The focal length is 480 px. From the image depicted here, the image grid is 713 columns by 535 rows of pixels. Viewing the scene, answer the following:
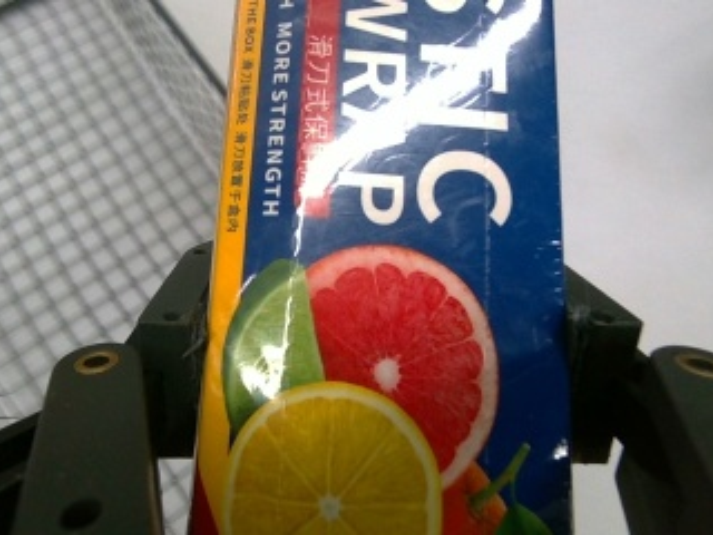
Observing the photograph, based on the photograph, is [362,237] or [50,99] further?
[50,99]

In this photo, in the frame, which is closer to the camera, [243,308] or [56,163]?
[243,308]

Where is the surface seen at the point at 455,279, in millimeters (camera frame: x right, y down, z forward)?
(15, 2, 76)

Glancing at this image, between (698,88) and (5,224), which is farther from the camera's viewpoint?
(698,88)

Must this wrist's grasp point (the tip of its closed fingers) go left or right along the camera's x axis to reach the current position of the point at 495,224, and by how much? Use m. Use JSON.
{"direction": "right", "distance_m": 0.022}

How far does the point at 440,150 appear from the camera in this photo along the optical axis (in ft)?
0.263

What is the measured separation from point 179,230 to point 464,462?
221 millimetres

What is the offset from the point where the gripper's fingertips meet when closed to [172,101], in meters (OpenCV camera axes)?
(-0.107, -0.103, 0.158)

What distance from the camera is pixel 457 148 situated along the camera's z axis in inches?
3.17

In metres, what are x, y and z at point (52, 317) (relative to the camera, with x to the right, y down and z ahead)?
(-0.157, 0.026, 0.234)

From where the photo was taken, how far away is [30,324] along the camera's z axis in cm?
23.2

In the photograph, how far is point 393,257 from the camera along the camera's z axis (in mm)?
75

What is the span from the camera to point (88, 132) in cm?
26.4

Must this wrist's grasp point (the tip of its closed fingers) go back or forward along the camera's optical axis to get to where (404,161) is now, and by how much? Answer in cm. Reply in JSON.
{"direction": "back", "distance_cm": 3.4}

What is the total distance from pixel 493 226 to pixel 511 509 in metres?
0.041

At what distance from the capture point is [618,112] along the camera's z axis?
318 mm

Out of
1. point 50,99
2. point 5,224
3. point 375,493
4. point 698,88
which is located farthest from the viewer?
point 698,88

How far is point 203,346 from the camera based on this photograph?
74mm

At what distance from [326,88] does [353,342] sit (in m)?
0.042

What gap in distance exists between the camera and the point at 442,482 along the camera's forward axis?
6.9 centimetres

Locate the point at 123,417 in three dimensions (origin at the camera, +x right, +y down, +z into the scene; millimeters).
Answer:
(-29, 19, 58)

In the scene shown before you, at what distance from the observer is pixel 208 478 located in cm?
6.7

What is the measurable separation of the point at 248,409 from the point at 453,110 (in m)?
0.058

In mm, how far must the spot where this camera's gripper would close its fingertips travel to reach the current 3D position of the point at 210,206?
171

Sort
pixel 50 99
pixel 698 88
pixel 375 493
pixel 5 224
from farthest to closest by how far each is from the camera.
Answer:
pixel 698 88 → pixel 50 99 → pixel 5 224 → pixel 375 493

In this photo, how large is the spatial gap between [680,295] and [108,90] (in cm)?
35.0
